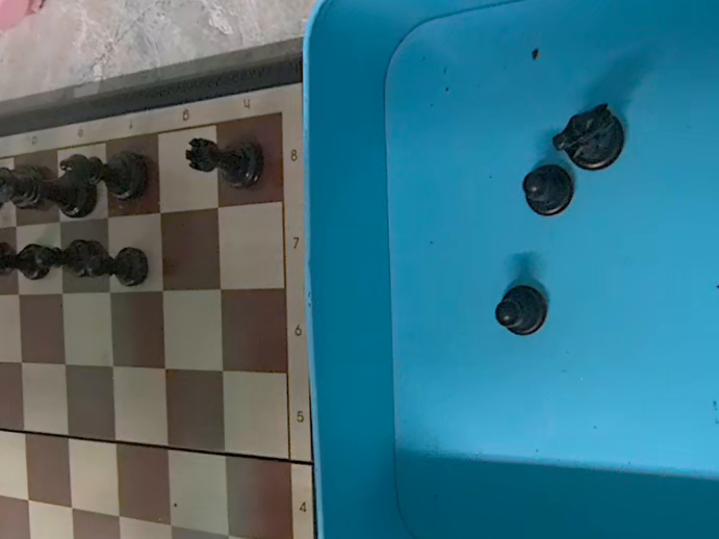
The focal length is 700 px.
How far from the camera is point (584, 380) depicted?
227 mm

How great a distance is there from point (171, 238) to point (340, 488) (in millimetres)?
129

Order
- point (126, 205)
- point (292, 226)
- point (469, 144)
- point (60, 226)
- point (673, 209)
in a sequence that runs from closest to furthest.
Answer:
point (673, 209) < point (469, 144) < point (292, 226) < point (126, 205) < point (60, 226)

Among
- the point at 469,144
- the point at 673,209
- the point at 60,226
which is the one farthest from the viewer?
the point at 60,226

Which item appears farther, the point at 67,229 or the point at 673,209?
the point at 67,229

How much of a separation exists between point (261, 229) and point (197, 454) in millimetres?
92

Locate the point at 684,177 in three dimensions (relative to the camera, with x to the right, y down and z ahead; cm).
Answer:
(10.0, -2.6, 21.4)

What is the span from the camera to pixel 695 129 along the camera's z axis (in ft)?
0.699

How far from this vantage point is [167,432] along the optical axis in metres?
0.298

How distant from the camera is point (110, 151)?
0.315 meters

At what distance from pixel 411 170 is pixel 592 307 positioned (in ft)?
0.260

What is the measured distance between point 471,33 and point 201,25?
0.126 metres

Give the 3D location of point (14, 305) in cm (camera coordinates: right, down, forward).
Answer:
(-16.6, 1.8, 34.7)

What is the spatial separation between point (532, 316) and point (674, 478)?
0.064m

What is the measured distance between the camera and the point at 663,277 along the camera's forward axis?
0.710 ft

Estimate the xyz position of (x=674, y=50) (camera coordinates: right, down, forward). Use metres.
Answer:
(0.097, -0.062, 0.216)

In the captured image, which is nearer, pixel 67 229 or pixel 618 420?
pixel 618 420

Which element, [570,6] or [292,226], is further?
[292,226]

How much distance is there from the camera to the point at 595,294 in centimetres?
22.7

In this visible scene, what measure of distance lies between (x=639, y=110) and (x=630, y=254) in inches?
1.65

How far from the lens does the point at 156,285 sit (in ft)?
0.989

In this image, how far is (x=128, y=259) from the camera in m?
0.301

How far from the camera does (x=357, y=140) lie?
244 mm
